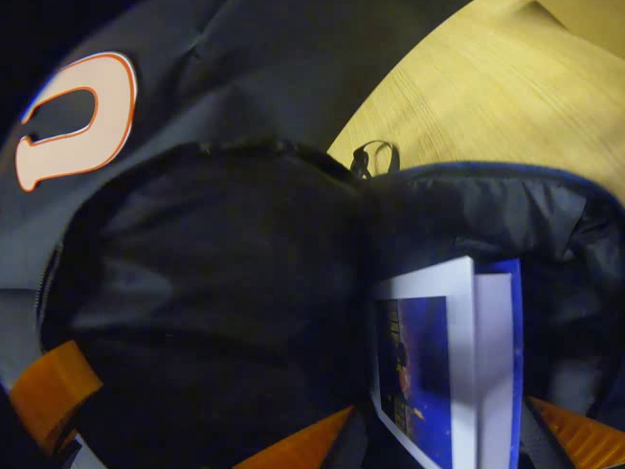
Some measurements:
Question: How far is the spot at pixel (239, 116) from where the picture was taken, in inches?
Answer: 18.8 inches

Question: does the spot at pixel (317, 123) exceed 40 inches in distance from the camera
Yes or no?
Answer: no

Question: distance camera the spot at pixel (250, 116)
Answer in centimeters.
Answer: 48.7 centimeters

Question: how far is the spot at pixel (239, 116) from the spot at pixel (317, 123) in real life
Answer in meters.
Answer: 0.151 meters

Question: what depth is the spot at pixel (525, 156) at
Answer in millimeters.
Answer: 233 millimeters

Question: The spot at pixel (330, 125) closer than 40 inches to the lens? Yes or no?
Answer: yes

